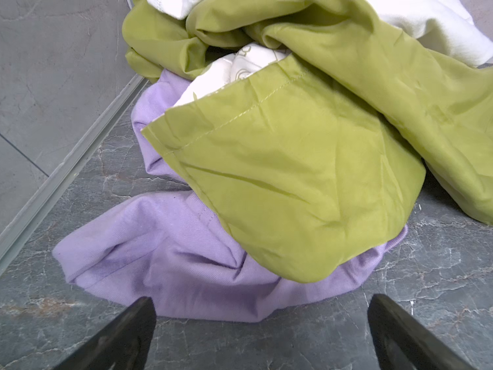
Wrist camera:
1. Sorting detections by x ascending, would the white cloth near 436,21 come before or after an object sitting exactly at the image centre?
after
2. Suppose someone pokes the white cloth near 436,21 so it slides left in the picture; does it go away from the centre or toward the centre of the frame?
toward the centre
